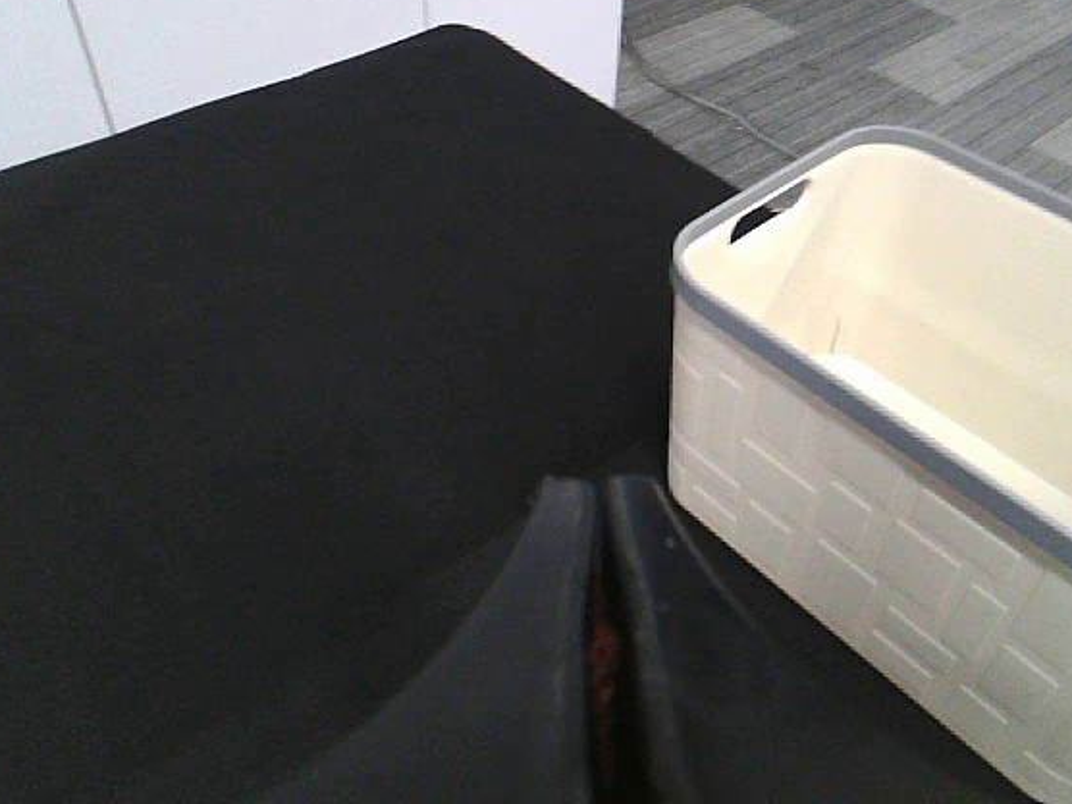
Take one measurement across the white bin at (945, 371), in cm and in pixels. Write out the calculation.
Actual size ≈ 37.9 cm
Opposite edges: (940, 141), (940, 720)
Size in pixels = 720 − 141 = 579 px
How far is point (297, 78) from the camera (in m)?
1.10
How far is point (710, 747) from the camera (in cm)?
6.5
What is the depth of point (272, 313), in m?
0.80
